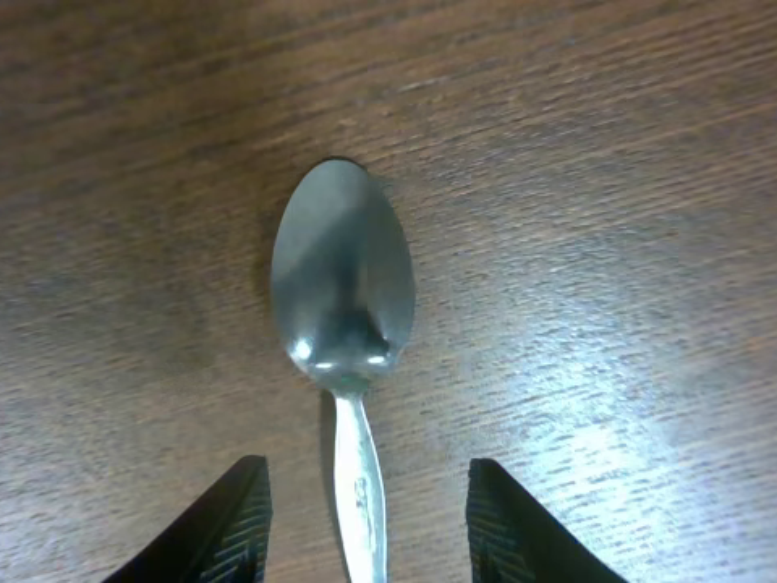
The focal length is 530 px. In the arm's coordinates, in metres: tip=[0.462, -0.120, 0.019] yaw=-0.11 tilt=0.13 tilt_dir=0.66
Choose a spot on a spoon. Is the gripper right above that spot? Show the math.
Spoon: pixel (340, 266)
Spot straight below the gripper: (352, 409)
Offset right in the picture: about -0.003 m
Offset up in the picture: about 0.034 m
Picture right, in the arm's axes = (cos(yaw), sin(yaw)) = (cos(-0.11), sin(-0.11)) = (0.994, -0.110)
Picture up, in the arm's axes = (-sin(yaw), cos(yaw)) = (0.110, 0.994)
Move = offset right * picture right + offset up * picture up = -0.003 * (0.994, -0.110) + 0.034 * (0.110, 0.994) = (0.001, 0.034) m
New position = tip + move = (0.462, -0.120) + (0.001, 0.034) = (0.463, -0.086) m
Length of the move = sqrt(0.001^2 + 0.034^2) = 0.034 m
Lined up (within 0.02 m)? 0.034 >= 0.02, so no
